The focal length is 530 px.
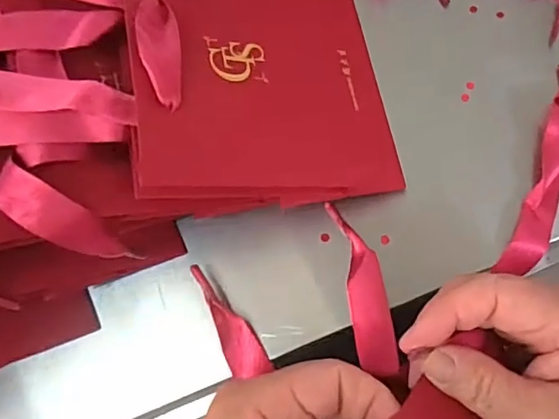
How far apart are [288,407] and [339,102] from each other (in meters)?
0.167

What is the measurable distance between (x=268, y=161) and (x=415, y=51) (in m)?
0.175

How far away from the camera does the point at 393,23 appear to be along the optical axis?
378 millimetres

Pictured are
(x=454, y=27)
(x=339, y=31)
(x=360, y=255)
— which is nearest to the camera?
(x=360, y=255)

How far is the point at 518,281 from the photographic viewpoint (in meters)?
0.202

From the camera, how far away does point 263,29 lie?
0.300 m

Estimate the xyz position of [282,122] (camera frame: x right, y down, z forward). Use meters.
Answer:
(0.003, -0.046, 0.282)

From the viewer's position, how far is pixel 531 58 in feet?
1.102

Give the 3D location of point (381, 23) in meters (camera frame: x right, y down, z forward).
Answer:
(0.075, -0.136, 0.382)

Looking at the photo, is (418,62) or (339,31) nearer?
(339,31)

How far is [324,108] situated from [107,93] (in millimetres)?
107

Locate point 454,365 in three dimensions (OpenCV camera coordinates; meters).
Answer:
(0.070, 0.063, 0.206)

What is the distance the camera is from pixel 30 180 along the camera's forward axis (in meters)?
0.249

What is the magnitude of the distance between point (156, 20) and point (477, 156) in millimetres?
238

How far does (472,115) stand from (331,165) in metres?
0.149

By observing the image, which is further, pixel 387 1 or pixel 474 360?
pixel 387 1

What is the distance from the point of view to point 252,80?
0.913 feet

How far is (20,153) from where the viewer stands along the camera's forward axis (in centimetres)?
25.3

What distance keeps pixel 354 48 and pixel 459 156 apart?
126mm

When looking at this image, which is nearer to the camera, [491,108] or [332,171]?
[332,171]

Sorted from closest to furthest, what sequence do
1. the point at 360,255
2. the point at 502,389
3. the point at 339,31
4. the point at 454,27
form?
the point at 502,389 → the point at 360,255 → the point at 339,31 → the point at 454,27

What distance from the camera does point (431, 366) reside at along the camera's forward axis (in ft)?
0.685

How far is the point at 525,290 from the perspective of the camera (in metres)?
0.200
